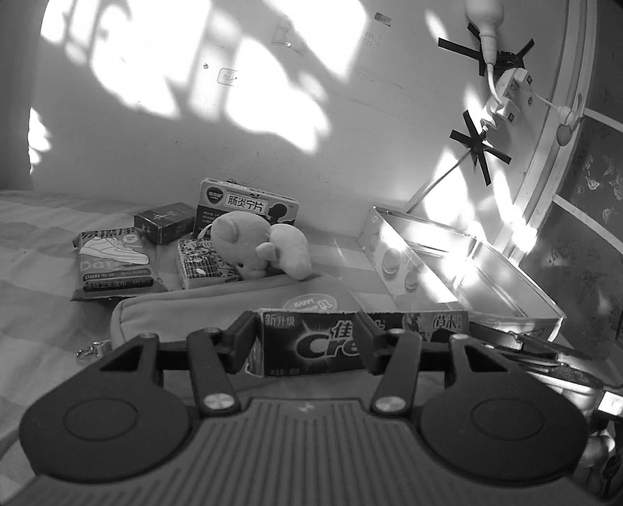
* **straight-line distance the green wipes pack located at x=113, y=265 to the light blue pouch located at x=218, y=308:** 0.116 m
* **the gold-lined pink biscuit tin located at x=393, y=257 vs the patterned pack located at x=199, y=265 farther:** the gold-lined pink biscuit tin
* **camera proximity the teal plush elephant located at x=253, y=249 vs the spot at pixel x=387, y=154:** the teal plush elephant located at x=253, y=249
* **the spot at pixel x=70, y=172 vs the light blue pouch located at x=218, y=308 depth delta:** 0.116 m
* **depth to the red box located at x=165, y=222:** 0.333 m
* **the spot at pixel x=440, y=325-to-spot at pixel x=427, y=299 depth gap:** 0.112 m
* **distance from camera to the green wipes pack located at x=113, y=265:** 0.233 m
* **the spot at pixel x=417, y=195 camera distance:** 0.550 m
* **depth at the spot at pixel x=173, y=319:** 0.199 m
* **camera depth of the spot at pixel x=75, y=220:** 0.308 m
